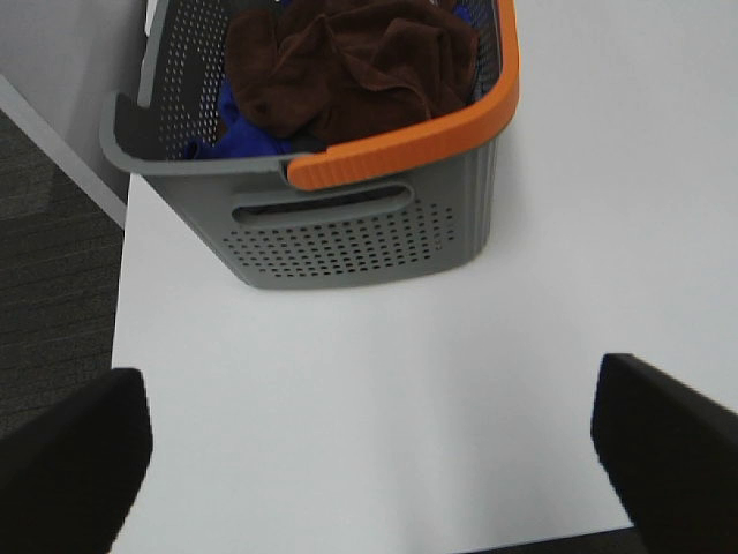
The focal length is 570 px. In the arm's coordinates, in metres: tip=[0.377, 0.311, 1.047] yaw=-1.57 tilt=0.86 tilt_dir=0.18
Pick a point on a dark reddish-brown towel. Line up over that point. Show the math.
Dark reddish-brown towel: pixel (341, 69)
Where the gripper would land: (445, 507)
Gap right in the image ≈ -0.066 m
Gap up in the image ≈ 0.336 m
Image right, in the arm's axes = (cos(yaw), sin(yaw)) = (cos(-1.57), sin(-1.57)) = (0.001, -1.000)
Image up, in the arm's axes = (-sin(yaw), cos(yaw)) = (1.000, 0.001)
Move = gap right × image right + gap up × image up = -0.066 × (0.001, -1.000) + 0.336 × (1.000, 0.001) = (0.336, 0.066) m
Goal = tip + move = (0.377, 0.311) + (0.336, 0.066) = (0.713, 0.377) m
Distance to move = √(0.336² + 0.066²) = 0.342 m
Lined up already (within 0.02 m)? 0.342 ≥ 0.02, so no
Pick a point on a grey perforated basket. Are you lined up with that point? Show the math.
Grey perforated basket: pixel (416, 222)
Where the gripper would land: (445, 507)
Gap right in the image ≈ -0.006 m
Gap up in the image ≈ 0.177 m
Image right, in the arm's axes = (cos(yaw), sin(yaw)) = (cos(-1.57), sin(-1.57)) = (0.001, -1.000)
Image up, in the arm's axes = (-sin(yaw), cos(yaw)) = (1.000, 0.001)
Move = gap right × image right + gap up × image up = -0.006 × (0.001, -1.000) + 0.177 × (1.000, 0.001) = (0.177, 0.006) m
Goal = tip + move = (0.377, 0.311) + (0.177, 0.006) = (0.554, 0.317) m
Distance to move = √(0.177² + 0.006²) = 0.177 m
Lined up (within 0.02 m)? 0.177 ≥ 0.02, so no
